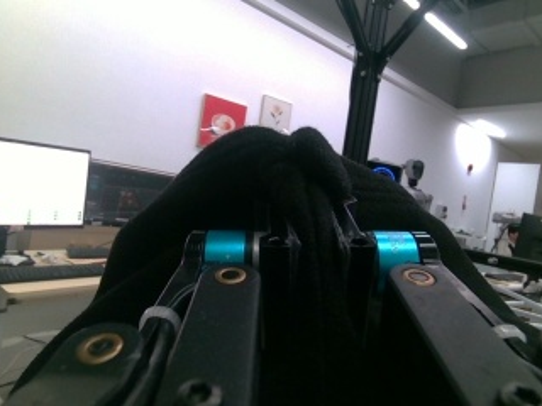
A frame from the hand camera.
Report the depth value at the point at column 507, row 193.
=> 6276 mm
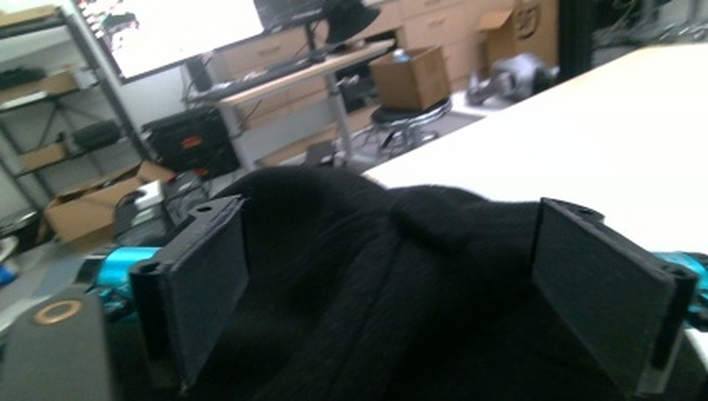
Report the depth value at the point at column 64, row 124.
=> 2461 mm
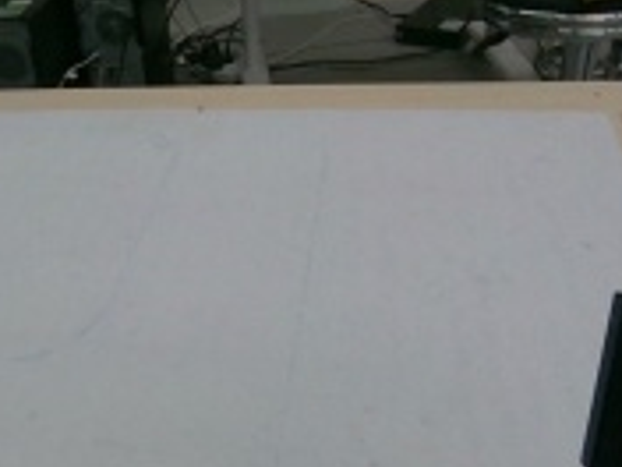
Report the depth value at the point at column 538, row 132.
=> 380 mm
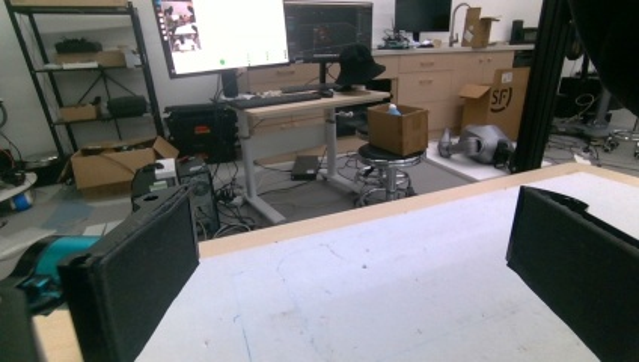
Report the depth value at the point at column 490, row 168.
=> 2346 mm
